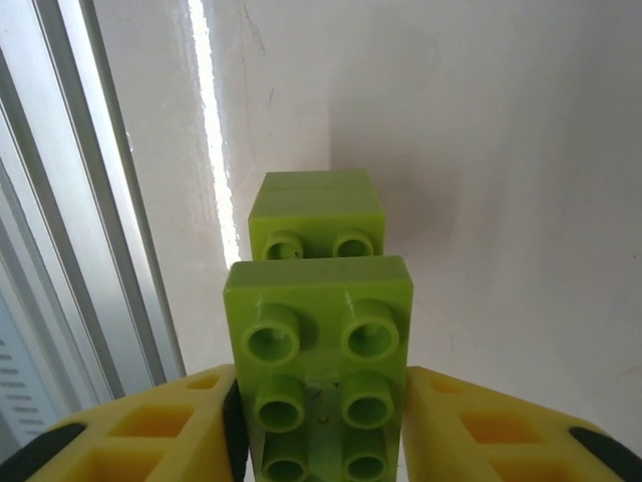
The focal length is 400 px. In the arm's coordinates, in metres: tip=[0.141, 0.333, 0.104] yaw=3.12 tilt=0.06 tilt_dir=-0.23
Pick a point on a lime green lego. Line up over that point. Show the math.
Lime green lego: pixel (318, 372)
Spot straight below the gripper: (324, 382)
Gap right in the image ≈ 0.000 m
Gap up in the image ≈ 0.013 m
Image right, in the arm's axes = (cos(yaw), sin(yaw)) = (cos(3.12), sin(3.12)) = (-1.000, 0.022)
Image up, in the arm's axes = (-sin(yaw), cos(yaw)) = (-0.022, -1.000)
Move = gap right * image right + gap up * image up = 0.000 * (-1.000, 0.022) + 0.013 * (-0.022, -1.000) = (0.000, -0.013) m
Goal = tip + move = (0.141, 0.333) + (0.000, -0.013) = (0.141, 0.320) m
Length of the move = sqrt(0.000^2 + (-0.013)^2) = 0.013 m
Lined up before moving (within 0.02 m)? 0.013 < 0.02, so yes
